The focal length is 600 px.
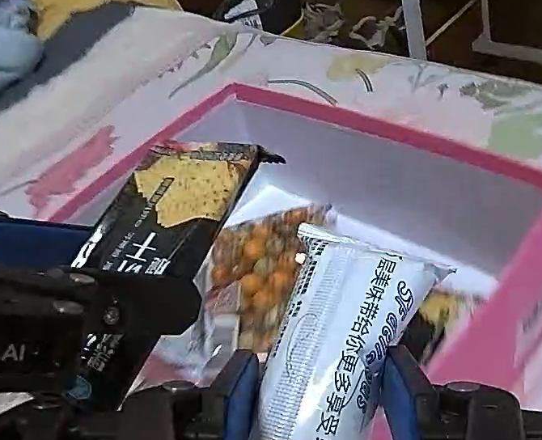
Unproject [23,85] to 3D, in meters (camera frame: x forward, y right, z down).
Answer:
(0.926, -0.411, -0.222)

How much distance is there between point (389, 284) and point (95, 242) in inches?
4.74

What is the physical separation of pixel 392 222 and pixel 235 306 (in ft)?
0.435

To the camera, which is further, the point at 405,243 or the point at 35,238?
the point at 405,243

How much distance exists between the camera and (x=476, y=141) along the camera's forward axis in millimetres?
509

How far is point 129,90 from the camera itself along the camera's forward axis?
0.797m

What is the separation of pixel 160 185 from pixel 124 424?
15.2 cm

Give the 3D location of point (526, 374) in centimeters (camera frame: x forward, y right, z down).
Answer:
(33.0, 15.1, 9.2)

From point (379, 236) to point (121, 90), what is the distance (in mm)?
491

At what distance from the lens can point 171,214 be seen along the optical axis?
21.8 centimetres

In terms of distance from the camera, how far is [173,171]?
0.232m

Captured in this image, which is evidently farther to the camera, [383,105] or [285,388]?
[383,105]

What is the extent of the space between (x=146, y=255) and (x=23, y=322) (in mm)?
84

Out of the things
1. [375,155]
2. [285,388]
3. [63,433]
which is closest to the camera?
[63,433]

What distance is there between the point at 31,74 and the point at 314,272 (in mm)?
948

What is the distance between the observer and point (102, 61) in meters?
0.900

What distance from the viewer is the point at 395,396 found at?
0.386 feet

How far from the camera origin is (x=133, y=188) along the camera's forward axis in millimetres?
232

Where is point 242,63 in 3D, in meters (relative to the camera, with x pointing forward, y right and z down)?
(0.764, -0.039, -0.202)

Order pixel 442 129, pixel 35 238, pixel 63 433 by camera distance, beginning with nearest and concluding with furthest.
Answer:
pixel 63 433
pixel 35 238
pixel 442 129

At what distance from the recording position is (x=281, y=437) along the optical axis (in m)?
0.125

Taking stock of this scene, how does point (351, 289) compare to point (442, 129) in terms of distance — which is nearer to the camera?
point (351, 289)

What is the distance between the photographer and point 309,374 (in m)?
0.131
